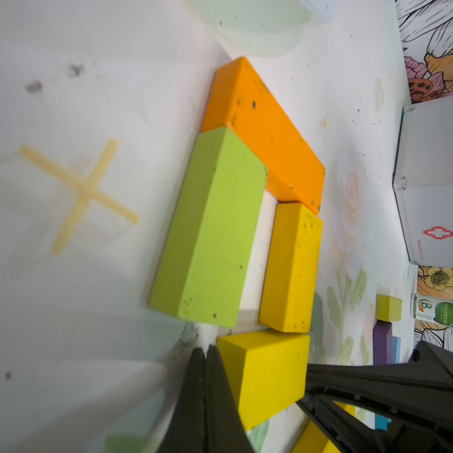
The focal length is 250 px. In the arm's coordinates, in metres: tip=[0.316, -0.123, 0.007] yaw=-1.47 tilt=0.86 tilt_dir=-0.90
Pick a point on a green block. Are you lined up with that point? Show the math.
Green block: at (212, 227)
Spot straight below the gripper: (200, 358)
Gap right in the picture ≈ -0.005 m (measured in the arm's xy plane; from this camera angle, the point appears right of the landing spot)
Gap up in the picture ≈ 0.049 m
Picture right, in the arm's axes = (cos(yaw), sin(yaw)) = (cos(-1.47), sin(-1.47)) = (0.101, -0.995)
Picture up, in the arm's axes = (-sin(yaw), cos(yaw)) = (0.995, 0.101)
Move = gap right × picture right + gap up × picture up = -0.005 × (0.101, -0.995) + 0.049 × (0.995, 0.101) = (0.048, 0.010) m
New position = tip + move = (0.316, -0.123) + (0.048, 0.010) = (0.364, -0.113) m
Length of the move = √(0.048² + 0.010²) = 0.049 m
Lined up (within 0.02 m)? 0.049 ≥ 0.02, so no
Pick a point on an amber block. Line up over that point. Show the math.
Amber block: at (291, 266)
Spot straight below the gripper: (200, 358)
Gap right in the picture ≈ 0.048 m
Gap up in the picture ≈ 0.027 m
Picture right, in the arm's axes = (cos(yaw), sin(yaw)) = (cos(-1.47), sin(-1.47)) = (0.101, -0.995)
Picture up, in the arm's axes = (-sin(yaw), cos(yaw)) = (0.995, 0.101)
Move = gap right × picture right + gap up × picture up = 0.048 × (0.101, -0.995) + 0.027 × (0.995, 0.101) = (0.032, -0.045) m
New position = tip + move = (0.316, -0.123) + (0.032, -0.045) = (0.348, -0.168) m
Length of the move = √(0.032² + (-0.045)²) = 0.055 m
Already lined up (within 0.02 m)? 0.055 ≥ 0.02, so no
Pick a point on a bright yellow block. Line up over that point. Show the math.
Bright yellow block: at (266, 373)
Spot straight below the gripper: (200, 358)
Gap right in the picture ≈ 0.023 m
Gap up in the picture ≈ -0.009 m
Picture right, in the arm's axes = (cos(yaw), sin(yaw)) = (cos(-1.47), sin(-1.47)) = (0.101, -0.995)
Picture up, in the arm's axes = (-sin(yaw), cos(yaw)) = (0.995, 0.101)
Move = gap right × picture right + gap up × picture up = 0.023 × (0.101, -0.995) + (-0.009) × (0.995, 0.101) = (-0.007, -0.024) m
New position = tip + move = (0.316, -0.123) + (-0.007, -0.024) = (0.309, -0.147) m
Length of the move = √((-0.007)² + (-0.024)²) = 0.025 m
Already lined up (within 0.02 m)? 0.025 ≥ 0.02, so no
